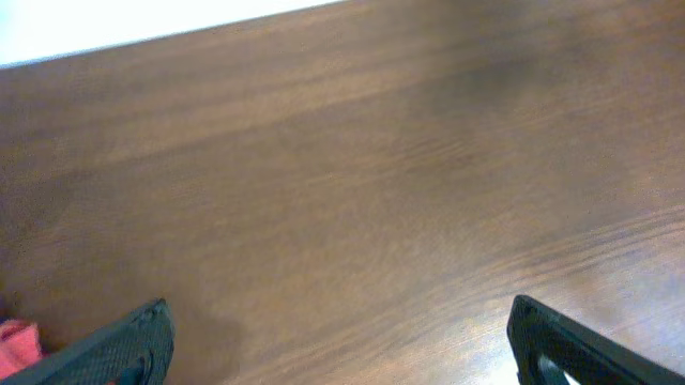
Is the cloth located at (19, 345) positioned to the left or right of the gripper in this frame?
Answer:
left
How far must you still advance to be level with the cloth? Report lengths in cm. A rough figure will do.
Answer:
11 centimetres
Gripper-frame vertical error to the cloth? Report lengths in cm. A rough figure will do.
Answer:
down 14 centimetres
